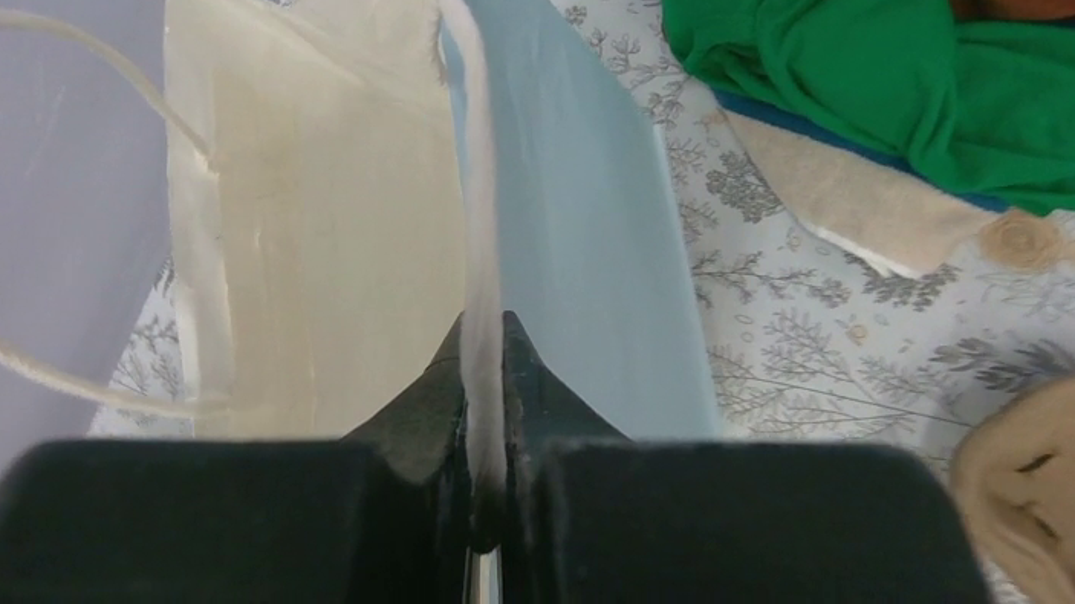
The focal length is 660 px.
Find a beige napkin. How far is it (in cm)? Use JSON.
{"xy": [867, 207], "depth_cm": 37.1}
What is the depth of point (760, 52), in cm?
36.7
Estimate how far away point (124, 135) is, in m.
0.568
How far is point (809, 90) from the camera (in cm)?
35.8
